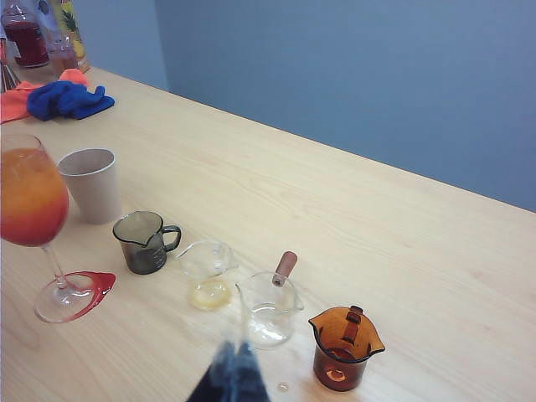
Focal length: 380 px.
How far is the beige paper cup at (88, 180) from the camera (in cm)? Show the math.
Real span ~ 11.0 cm
Opposite edges: (85, 149), (93, 224)
Span in pixels = sqrt((93 - 85)**2 + (224 - 149)**2) = 75 px
Depth = focal length * real span / span in pixels = 380 * 11.0 / 75 = 55.7 cm
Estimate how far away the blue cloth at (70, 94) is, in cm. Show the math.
Real span ~ 8.0 cm
Opposite edges: (70, 81), (71, 117)
Span in pixels = sqrt((71 - 70)**2 + (117 - 81)**2) = 36 px
Depth = focal length * real span / span in pixels = 380 * 8.0 / 36 = 84.4 cm
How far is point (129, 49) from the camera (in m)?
2.20
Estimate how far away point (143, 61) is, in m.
2.30
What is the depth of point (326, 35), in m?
1.65
